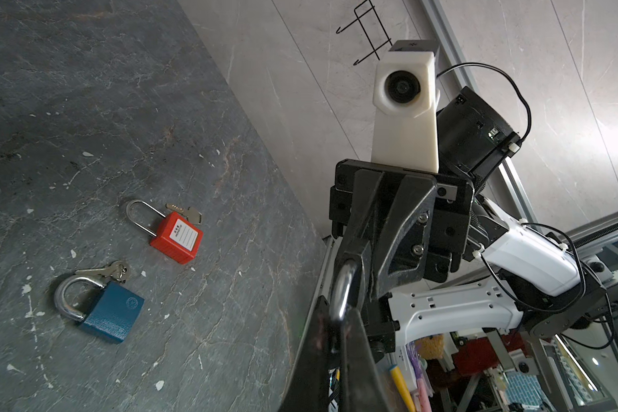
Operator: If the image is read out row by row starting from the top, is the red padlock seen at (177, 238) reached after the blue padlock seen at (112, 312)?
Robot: no
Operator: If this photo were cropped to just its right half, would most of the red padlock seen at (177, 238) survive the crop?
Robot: no
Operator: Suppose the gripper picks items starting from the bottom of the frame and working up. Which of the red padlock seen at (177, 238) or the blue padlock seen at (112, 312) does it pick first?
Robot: the blue padlock
